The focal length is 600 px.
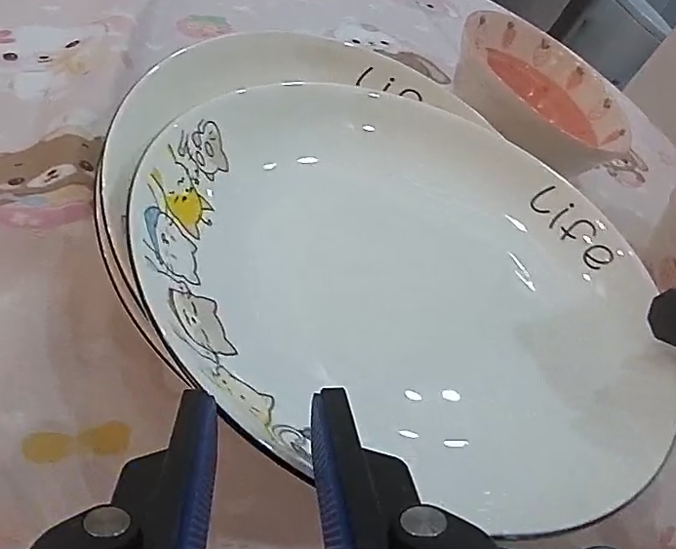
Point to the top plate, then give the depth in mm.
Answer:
(389, 297), 226 mm

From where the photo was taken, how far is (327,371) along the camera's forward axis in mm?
193

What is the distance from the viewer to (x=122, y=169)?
0.184m

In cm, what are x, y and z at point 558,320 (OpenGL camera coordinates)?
(9.2, -1.9, -23.7)

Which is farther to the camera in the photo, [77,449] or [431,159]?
[431,159]

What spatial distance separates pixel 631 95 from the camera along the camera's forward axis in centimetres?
69.0

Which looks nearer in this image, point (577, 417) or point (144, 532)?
point (144, 532)

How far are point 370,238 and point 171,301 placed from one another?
0.332 feet

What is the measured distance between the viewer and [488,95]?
301 mm

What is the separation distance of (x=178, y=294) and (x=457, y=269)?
12.5cm

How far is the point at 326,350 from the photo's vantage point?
0.655 feet

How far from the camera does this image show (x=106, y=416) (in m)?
0.179

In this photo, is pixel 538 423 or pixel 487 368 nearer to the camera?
pixel 538 423

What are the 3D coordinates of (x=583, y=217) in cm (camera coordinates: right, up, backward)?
(11.2, 2.5, -25.6)

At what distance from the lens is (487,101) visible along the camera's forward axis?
0.305 m

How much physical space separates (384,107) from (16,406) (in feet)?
0.639

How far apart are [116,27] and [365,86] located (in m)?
0.133

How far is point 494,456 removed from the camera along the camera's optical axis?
18.5 cm
